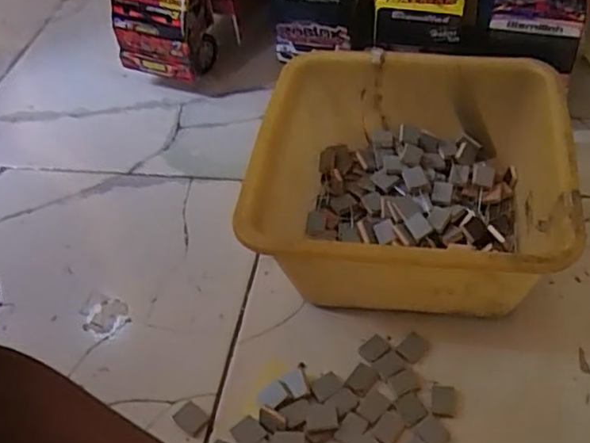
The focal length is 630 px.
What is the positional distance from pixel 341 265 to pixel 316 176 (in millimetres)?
202

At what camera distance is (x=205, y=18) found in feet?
2.698

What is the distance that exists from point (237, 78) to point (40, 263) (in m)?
0.352

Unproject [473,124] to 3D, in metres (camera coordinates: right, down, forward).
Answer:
(0.186, -0.101, 0.638)

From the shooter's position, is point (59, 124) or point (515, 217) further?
point (59, 124)

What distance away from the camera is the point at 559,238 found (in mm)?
453

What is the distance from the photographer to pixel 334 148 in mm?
679

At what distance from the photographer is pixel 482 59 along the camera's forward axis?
1.991 feet

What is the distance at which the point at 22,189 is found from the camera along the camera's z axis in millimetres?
737

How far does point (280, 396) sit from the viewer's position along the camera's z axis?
1.685 feet

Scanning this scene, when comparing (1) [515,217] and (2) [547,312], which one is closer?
(2) [547,312]

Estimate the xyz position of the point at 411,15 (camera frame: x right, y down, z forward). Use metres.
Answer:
(0.130, -0.228, 0.694)

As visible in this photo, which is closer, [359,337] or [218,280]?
[359,337]

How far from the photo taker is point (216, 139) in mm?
763

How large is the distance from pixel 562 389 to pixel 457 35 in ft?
1.329

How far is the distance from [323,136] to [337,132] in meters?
0.016

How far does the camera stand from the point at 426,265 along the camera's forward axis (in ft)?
1.470

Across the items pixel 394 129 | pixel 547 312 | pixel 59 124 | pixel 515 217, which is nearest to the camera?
pixel 547 312

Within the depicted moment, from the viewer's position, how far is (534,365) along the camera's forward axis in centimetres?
50.4

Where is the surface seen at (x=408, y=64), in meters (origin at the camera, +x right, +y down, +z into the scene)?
(0.114, -0.157, 0.626)

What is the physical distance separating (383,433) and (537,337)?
0.532 feet

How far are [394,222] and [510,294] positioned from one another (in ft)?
0.458

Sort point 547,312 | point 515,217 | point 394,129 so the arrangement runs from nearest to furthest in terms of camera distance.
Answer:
point 547,312 → point 515,217 → point 394,129
